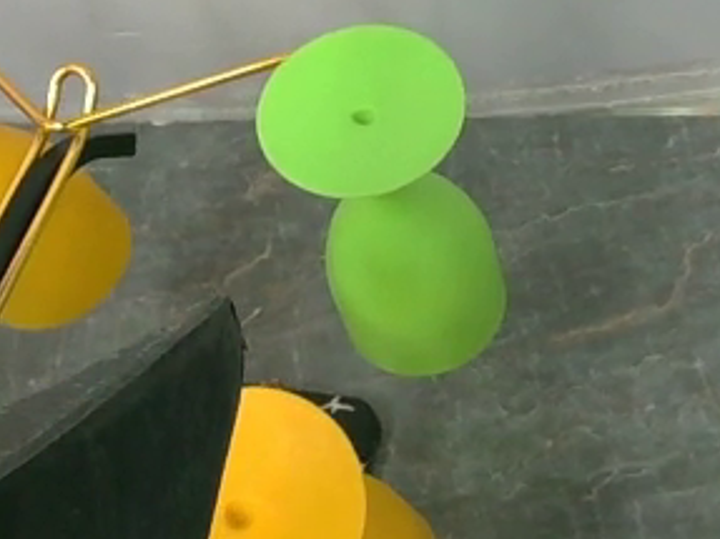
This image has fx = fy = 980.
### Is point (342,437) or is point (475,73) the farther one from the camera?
point (475,73)

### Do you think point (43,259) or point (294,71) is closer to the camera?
point (294,71)

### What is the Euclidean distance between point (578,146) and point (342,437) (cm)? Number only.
40.4

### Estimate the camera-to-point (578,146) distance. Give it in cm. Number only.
64.7

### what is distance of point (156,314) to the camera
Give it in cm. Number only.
66.7

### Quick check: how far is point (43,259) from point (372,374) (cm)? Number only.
20.7

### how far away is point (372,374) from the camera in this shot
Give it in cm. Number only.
61.1

